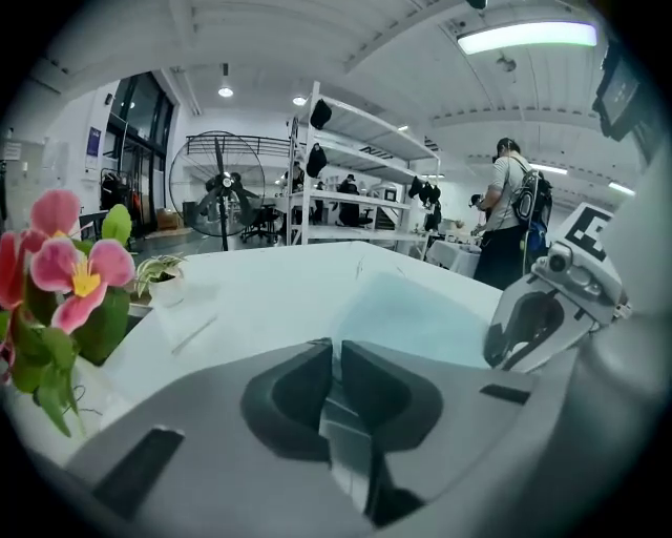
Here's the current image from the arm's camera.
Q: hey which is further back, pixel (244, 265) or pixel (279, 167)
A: Pixel (279, 167).
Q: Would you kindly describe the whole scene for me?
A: A gripper with dark fingertips reaches over a white table, with pink flowers and a small potted plant on the left. Behind the table are a large black fan, white shelving with dark items hanging from it, and a person wearing a backpack. The room looks like a bright workshop with a white ceiling and strip lights.
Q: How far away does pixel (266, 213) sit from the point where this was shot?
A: Approx. 2.408 m.
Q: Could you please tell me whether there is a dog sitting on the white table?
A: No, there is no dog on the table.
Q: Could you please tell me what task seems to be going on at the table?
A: No clear task; the gripper is empty.
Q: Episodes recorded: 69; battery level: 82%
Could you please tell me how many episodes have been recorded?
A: 69 episodes have been recorded.
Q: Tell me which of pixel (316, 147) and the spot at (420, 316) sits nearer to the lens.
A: The spot at (420, 316).
